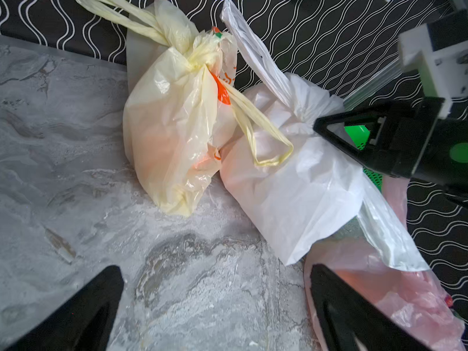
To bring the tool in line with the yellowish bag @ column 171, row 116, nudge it left.
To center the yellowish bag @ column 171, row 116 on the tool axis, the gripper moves 5.3cm to the left and 3.6cm up.
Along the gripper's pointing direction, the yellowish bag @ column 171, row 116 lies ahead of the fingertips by 15.7cm.
